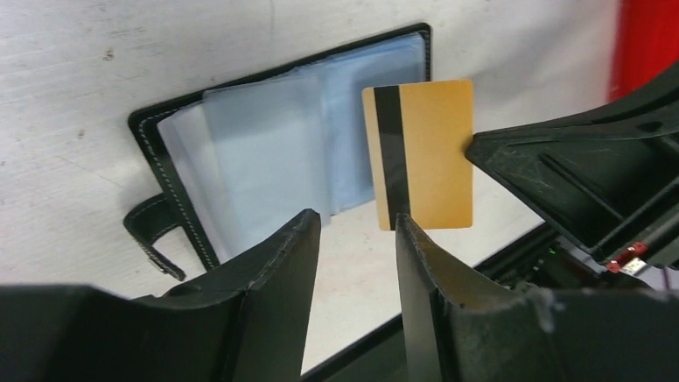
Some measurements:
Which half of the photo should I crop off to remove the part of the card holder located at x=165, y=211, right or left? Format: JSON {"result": "left"}
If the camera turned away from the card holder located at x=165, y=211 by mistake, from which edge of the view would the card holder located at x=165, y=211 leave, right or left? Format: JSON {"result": "left"}
